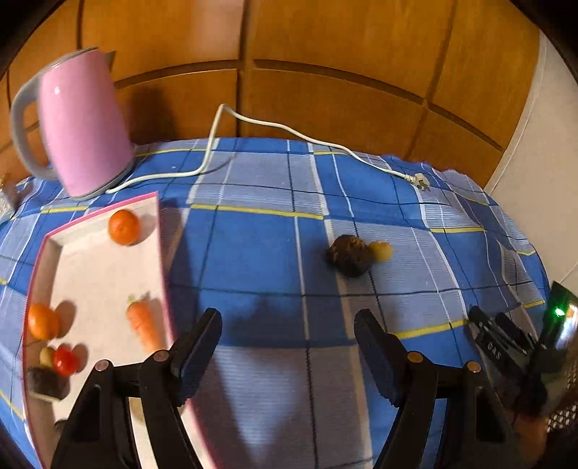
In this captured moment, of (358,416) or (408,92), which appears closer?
(358,416)

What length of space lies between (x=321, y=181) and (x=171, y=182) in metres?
0.223

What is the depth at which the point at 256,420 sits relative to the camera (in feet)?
0.413

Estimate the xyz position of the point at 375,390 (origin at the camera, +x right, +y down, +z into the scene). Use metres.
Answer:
(0.074, 0.116, 0.148)

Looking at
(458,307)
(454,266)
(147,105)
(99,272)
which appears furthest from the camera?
(147,105)

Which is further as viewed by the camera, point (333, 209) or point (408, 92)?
point (408, 92)

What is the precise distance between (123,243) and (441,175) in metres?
0.660

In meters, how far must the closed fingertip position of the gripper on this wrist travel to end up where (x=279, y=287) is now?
0.074

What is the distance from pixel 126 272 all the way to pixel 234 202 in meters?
0.153

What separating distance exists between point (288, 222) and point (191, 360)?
206 mm

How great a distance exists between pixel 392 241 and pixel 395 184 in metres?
0.121

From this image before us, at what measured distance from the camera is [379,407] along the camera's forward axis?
138mm

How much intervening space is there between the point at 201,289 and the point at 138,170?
26.8 cm

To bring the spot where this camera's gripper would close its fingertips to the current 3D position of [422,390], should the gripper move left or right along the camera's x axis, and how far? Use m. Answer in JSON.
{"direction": "right", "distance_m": 0.045}

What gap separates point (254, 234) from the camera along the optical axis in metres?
0.240

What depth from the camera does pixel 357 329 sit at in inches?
4.20

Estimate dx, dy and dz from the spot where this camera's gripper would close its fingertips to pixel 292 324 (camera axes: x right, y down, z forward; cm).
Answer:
(0.4, 2.8, 5.2)

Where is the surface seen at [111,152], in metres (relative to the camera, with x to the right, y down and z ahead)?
(-0.268, -0.152, 0.234)

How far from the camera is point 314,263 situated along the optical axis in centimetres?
22.9

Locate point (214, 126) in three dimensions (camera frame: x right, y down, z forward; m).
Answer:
(-0.102, -0.175, 0.263)

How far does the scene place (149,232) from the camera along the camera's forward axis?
21.4cm

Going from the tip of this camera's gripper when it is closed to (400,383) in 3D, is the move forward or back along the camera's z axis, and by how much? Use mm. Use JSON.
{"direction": "back", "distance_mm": 69}

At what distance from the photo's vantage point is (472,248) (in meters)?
0.279

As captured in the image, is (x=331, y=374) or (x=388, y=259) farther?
(x=388, y=259)

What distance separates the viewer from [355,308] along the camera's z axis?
0.656 feet

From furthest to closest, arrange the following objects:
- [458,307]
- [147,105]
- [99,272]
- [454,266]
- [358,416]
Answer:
[147,105] > [454,266] > [458,307] > [99,272] > [358,416]

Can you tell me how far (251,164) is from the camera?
0.330 m
